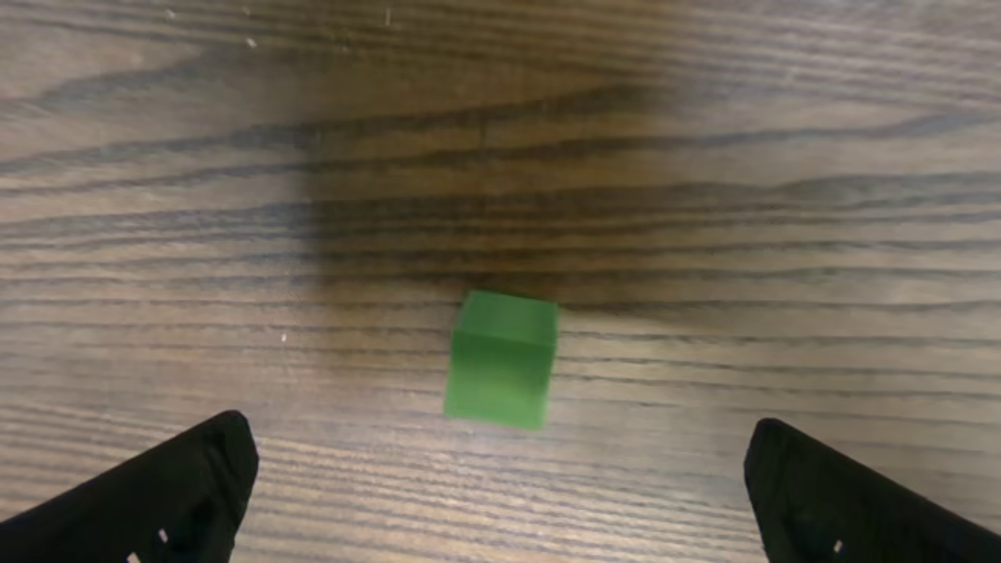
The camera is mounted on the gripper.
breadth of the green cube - 24 mm.
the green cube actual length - 34 mm.
